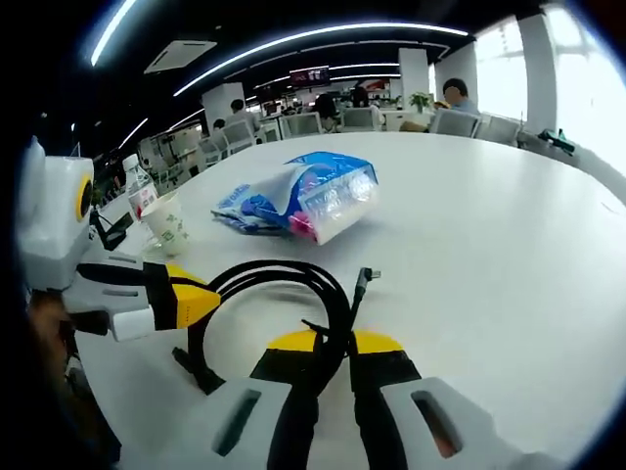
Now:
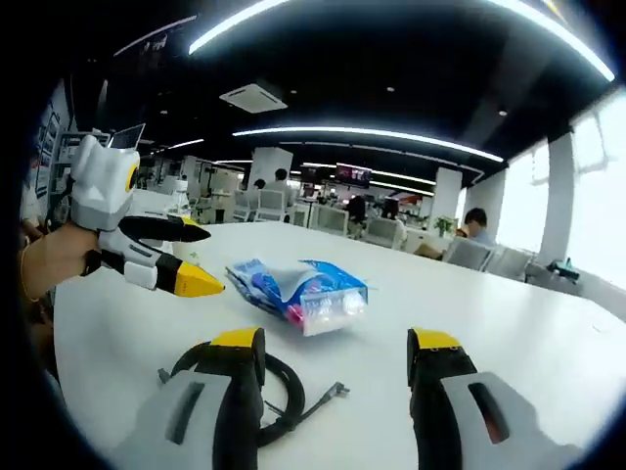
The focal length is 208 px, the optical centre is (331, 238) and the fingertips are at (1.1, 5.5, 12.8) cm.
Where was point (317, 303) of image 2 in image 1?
[321, 199]
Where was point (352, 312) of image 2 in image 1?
[364, 198]
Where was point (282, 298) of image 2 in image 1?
[278, 211]
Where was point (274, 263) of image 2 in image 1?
[258, 178]
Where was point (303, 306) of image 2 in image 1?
[306, 210]
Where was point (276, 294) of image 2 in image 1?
[271, 210]
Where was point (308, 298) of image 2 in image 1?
[308, 197]
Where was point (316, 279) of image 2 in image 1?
[309, 172]
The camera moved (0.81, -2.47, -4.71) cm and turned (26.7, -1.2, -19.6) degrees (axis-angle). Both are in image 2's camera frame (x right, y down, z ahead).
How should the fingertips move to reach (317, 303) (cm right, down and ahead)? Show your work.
In image 1: (321, 199)
Lens distortion: small
Without the rotation = (321, 199) rotated by (-26.7, 1.2, 19.6) degrees = (322, 296)
Shift in y = 296 - 303 = -7 px, too small to triangulate
Depth ≈ 23.6 cm
Right of the camera ≈ -1.6 cm
Down from the camera ≈ 7.7 cm
Offset = (right, down, depth) - fingertips = (-1.6, 7.7, 23.6) - (1.1, 5.5, 12.8) = (-2.7, 2.2, 10.8) cm
Between the fingers? no
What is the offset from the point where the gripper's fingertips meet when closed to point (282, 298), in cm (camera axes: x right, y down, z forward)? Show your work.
In image 1: (278, 211)
Lens distortion: small
Without the rotation = (278, 211) rotated by (-26.7, 1.2, 19.6) degrees = (277, 292)
Shift in y = 292 - 298 = -6 px, too small to triangulate
Depth ≈ 25.9 cm
Right of the camera ≈ -6.4 cm
Down from the camera ≈ 7.8 cm
Offset = (right, down, depth) - fingertips = (-6.4, 7.8, 25.9) - (1.1, 5.5, 12.8) = (-7.5, 2.3, 13.1) cm
Between the fingers? no
